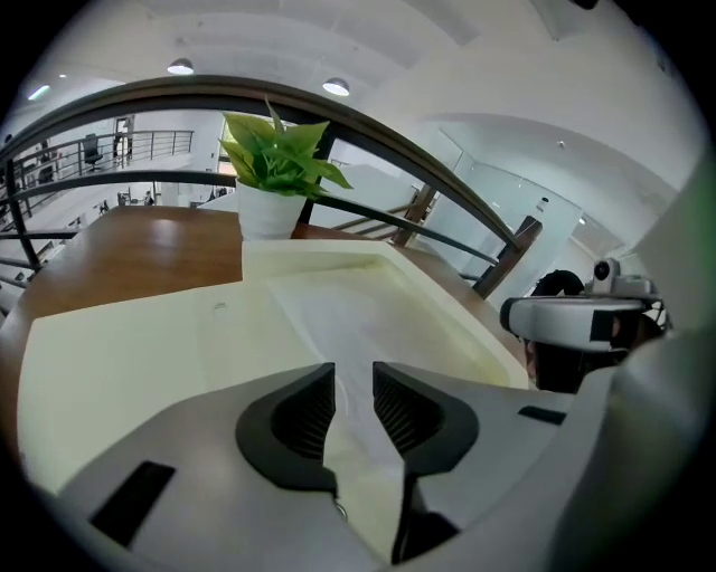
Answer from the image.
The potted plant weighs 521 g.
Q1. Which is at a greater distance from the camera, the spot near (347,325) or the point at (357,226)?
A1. point at (357,226)

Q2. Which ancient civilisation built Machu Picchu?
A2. The Inca

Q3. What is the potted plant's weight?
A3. 521 g

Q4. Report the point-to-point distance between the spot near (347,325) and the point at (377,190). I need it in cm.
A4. 217.0

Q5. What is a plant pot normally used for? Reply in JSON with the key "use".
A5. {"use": "holding a growing or decorative plant"}

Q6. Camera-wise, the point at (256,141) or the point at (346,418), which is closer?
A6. point at (346,418)

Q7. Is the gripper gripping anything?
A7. No, its two black fingers are open with a gap between them.

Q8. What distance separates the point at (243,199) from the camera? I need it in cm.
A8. 18.4

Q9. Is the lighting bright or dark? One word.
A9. Bright

